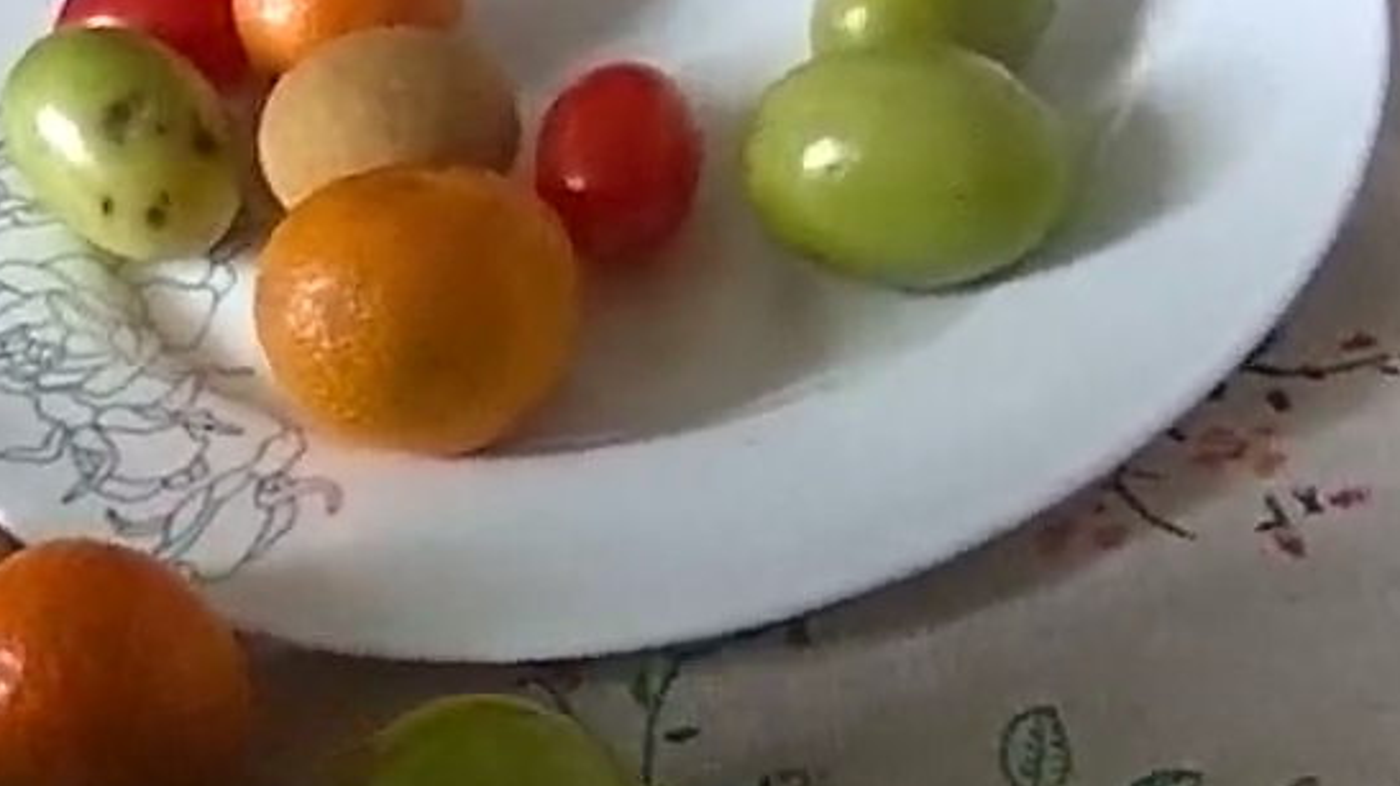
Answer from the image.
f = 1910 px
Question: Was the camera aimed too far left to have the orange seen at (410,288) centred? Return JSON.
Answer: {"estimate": "no"}

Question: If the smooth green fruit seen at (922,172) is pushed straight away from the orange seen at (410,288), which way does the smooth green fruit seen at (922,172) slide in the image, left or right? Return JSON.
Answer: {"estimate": "right"}

